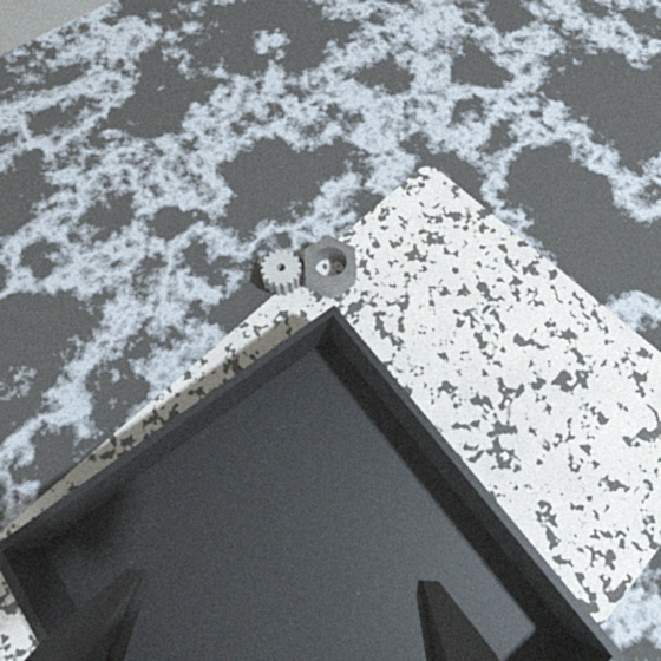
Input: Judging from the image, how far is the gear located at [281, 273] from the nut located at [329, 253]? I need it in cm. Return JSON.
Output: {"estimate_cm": 4.3}
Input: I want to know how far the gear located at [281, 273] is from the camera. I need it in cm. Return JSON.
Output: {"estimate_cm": 38.5}
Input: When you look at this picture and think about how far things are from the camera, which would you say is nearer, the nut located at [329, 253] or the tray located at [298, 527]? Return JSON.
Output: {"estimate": "tray"}
